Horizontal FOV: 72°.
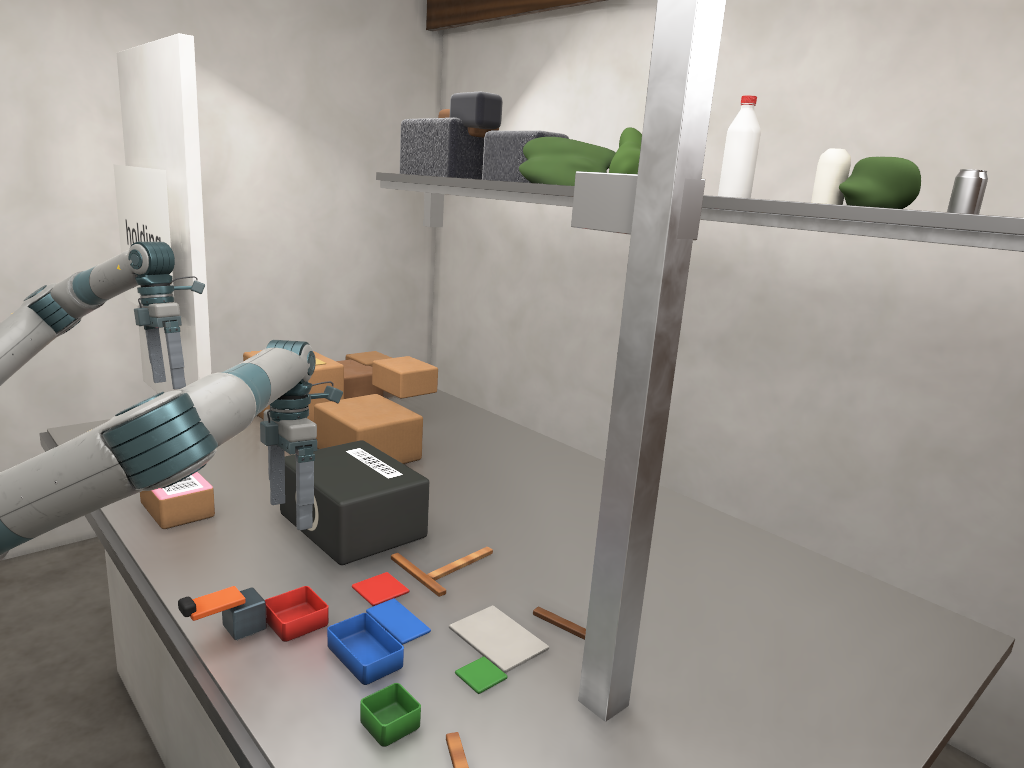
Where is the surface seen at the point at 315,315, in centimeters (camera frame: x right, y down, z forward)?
(-101.0, -35.2, 359.2)

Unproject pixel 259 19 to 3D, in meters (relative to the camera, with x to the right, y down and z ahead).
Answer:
(-1.105, -1.595, 3.059)

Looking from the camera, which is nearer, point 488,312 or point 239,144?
point 239,144

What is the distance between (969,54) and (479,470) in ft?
6.002

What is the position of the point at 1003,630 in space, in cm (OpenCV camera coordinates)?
(148.8, 74.6, 211.7)

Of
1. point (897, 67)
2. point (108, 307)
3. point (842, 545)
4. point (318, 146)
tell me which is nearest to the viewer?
point (897, 67)

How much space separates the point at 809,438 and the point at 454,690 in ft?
5.885

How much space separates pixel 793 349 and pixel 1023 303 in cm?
68.7

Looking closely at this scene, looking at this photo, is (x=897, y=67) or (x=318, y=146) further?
(x=318, y=146)

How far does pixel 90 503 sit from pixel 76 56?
2564 mm

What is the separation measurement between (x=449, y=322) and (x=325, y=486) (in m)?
2.532

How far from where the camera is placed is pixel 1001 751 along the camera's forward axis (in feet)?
7.106

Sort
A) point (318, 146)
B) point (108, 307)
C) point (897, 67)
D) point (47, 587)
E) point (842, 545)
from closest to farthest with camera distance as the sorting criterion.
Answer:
point (897, 67) → point (842, 545) → point (47, 587) → point (108, 307) → point (318, 146)

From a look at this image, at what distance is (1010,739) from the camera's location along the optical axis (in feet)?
7.030

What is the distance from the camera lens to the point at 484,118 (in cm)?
248.8

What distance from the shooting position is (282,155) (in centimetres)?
327.4

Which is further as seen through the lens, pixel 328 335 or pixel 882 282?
pixel 328 335

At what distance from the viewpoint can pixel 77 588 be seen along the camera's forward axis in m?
2.766

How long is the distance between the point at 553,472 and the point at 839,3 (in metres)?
1.739

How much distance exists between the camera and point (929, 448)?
2.201 meters

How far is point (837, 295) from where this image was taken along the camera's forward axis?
2.348m

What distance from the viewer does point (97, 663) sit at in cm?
236.8

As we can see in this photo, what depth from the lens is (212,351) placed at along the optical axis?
3286 mm
